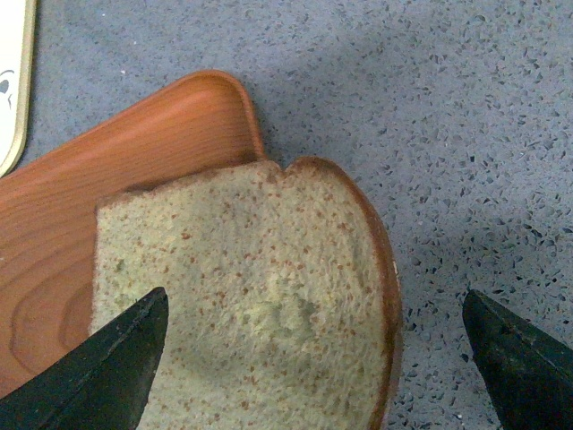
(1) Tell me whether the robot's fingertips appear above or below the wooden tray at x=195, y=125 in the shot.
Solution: In the shot, the robot's fingertips are below the wooden tray at x=195, y=125.
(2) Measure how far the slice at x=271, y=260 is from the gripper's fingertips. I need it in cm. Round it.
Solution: 3 cm from the fingertips.
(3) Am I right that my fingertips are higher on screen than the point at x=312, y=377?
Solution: Yes.
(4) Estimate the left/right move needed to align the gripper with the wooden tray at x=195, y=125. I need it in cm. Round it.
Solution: Probably 6 cm to the left.
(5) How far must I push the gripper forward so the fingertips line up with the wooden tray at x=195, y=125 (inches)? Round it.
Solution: 5 in more.
